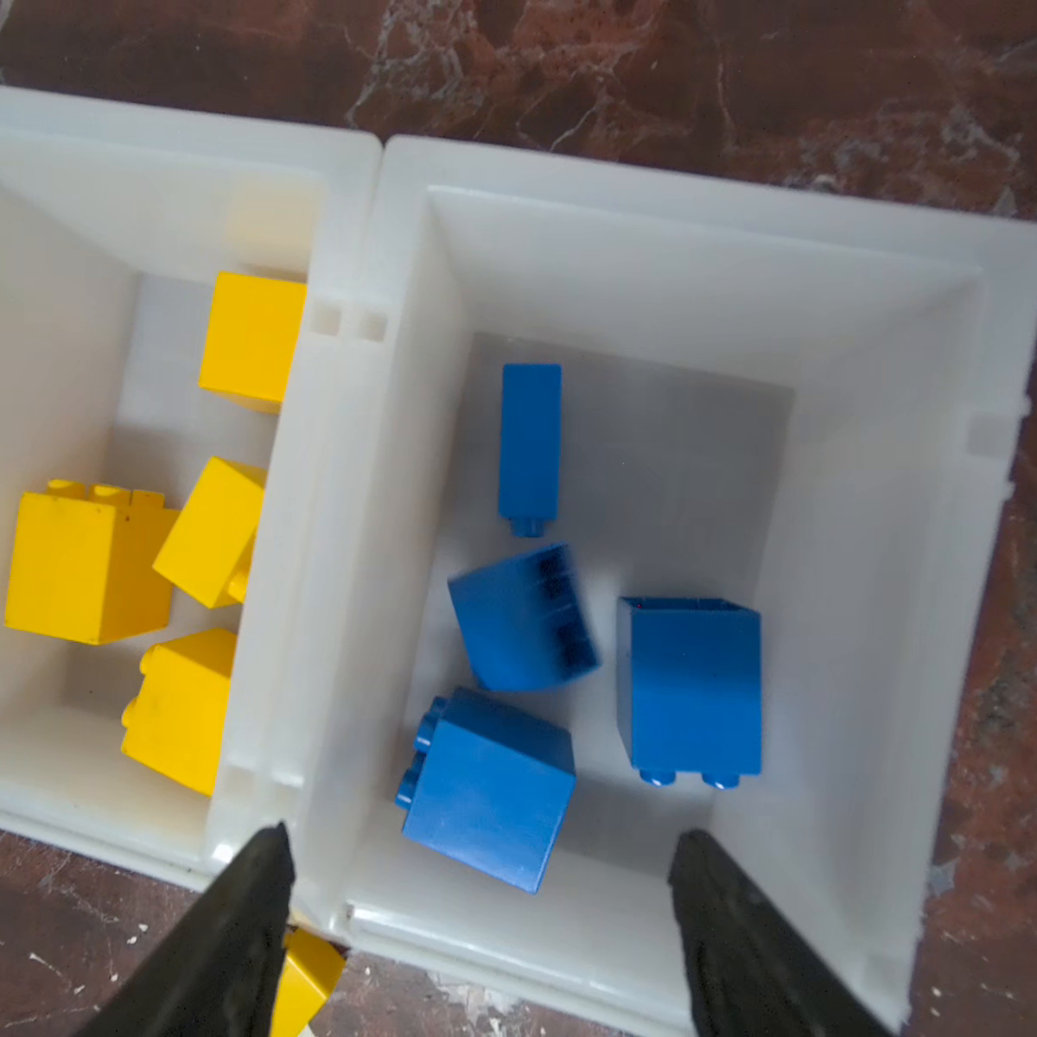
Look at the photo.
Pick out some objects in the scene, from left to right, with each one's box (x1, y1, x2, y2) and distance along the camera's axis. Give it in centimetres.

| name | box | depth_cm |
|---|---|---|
| yellow toy block | [5, 480, 178, 645] | 17.1 |
| yellow toy block | [121, 629, 237, 796] | 16.7 |
| yellow toy block | [153, 458, 265, 608] | 14.9 |
| yellow toy block | [198, 273, 307, 413] | 16.6 |
| blue toy block | [396, 689, 576, 894] | 15.3 |
| blue toy block | [449, 544, 599, 691] | 16.1 |
| blue toy block | [499, 364, 562, 538] | 15.4 |
| blue toy block | [617, 597, 762, 789] | 14.8 |

